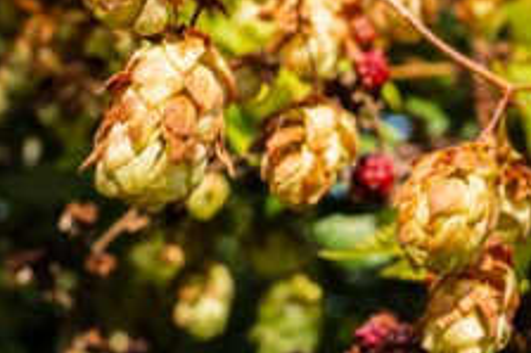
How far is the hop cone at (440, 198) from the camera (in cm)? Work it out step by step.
Edges: (448, 146), (448, 273)
Physical size ≈ 2.4 cm
Apparent size = 273 − 146 = 127 px
Focal length ≈ 1230 px
Distance = focal length × physical size ÷ apparent size = 1230 × 2.4 ÷ 127 = 23.2 cm
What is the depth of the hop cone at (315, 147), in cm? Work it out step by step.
Edges: (310, 101), (309, 207)
Physical size ≈ 2.2 cm
Apparent size = √((310 − 309)² + (207 − 101)²) = 106 px
Distance = focal length × physical size ÷ apparent size = 1230 × 2.2 ÷ 106 = 25.5 cm
